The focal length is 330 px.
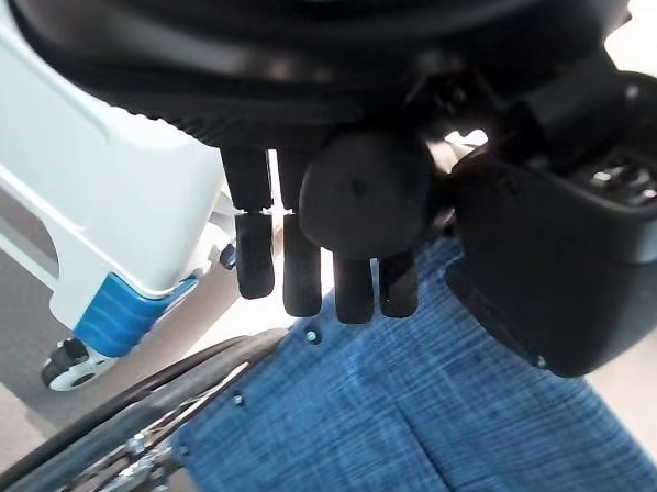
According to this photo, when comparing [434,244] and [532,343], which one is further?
[434,244]

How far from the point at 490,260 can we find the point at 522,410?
0.079 metres

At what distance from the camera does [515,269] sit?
0.211 feet

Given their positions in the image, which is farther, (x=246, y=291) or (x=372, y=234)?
(x=246, y=291)

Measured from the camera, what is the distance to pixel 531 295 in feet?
0.208

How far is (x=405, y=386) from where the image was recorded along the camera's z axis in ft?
0.444

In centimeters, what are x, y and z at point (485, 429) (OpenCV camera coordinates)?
(6.0, 7.1, 12.2)

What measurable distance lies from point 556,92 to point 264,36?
4.1 centimetres

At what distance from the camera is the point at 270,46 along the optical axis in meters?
0.047

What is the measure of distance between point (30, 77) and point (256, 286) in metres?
0.195

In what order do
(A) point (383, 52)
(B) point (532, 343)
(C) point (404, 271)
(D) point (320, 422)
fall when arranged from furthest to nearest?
(D) point (320, 422) > (C) point (404, 271) > (B) point (532, 343) > (A) point (383, 52)

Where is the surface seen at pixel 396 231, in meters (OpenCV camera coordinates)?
(0.015, -0.003, 0.075)

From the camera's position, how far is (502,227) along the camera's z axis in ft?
0.209

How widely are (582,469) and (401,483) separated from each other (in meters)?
0.074

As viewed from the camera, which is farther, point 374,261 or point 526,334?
point 374,261

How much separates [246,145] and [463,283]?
63mm

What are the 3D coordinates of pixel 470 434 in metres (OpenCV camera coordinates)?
(0.056, 0.074, 0.126)

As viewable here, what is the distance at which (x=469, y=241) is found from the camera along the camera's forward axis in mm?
76

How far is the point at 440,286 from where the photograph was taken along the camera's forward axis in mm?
120

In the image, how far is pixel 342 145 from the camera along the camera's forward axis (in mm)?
68

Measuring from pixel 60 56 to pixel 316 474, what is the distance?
7.21 inches

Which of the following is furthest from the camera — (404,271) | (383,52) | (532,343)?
(404,271)

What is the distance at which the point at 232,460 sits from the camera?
0.144 metres
